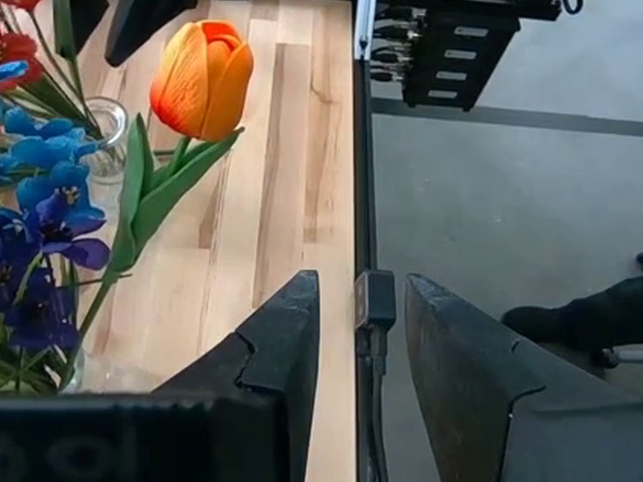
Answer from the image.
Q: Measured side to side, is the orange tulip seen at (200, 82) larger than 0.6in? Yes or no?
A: yes
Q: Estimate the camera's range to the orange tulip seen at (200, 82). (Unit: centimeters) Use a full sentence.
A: From where the picture was taken, the orange tulip seen at (200, 82) is about 17.0cm away.
